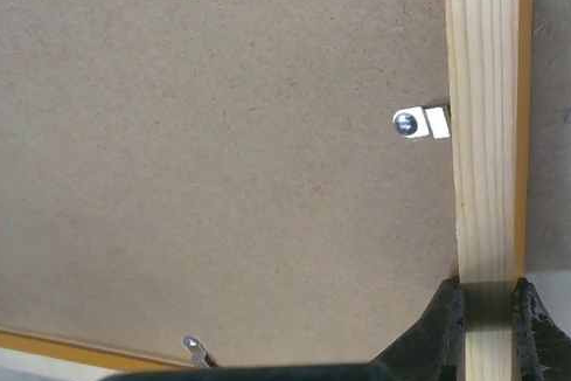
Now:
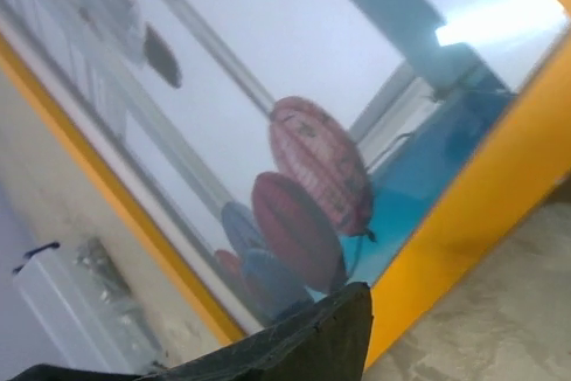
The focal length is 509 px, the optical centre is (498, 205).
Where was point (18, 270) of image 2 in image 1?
out of view
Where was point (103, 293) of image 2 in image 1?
out of view
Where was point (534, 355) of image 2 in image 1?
hidden
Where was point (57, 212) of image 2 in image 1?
out of view
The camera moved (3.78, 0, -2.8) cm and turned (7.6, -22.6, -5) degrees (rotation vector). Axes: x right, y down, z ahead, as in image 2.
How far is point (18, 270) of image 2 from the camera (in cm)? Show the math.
In image 1: out of view, so can't triangulate
Depth ≈ 51.5 cm
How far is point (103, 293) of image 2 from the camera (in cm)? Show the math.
In image 1: out of view, so can't triangulate
Depth ≈ 45.1 cm
